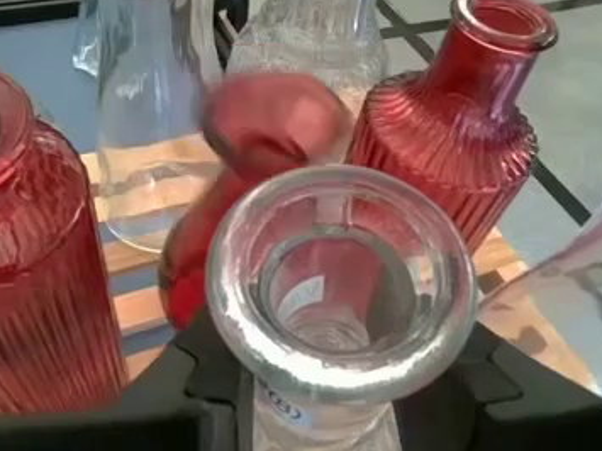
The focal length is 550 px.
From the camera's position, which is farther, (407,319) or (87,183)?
(87,183)

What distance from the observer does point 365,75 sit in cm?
21.3

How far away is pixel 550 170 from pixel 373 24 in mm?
1781

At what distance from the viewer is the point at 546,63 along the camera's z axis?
2.210 m

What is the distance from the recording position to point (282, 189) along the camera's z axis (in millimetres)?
83

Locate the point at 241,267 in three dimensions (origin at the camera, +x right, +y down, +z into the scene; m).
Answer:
(-0.009, 0.006, 0.079)

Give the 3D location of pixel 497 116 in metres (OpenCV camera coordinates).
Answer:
(0.058, -0.033, 0.170)

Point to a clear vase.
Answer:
(341,292)

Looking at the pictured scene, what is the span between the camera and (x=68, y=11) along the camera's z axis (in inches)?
23.52

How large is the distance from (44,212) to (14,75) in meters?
0.506

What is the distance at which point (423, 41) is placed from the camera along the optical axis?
216.8 centimetres

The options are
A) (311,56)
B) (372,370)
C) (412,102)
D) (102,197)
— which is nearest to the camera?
(372,370)

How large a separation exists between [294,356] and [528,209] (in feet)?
5.773

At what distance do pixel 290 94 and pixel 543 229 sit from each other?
166.1cm

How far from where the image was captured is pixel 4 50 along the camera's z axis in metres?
0.548

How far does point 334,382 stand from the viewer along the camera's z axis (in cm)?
7.1

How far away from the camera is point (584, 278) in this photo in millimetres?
146

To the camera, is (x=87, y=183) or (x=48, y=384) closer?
(x=87, y=183)
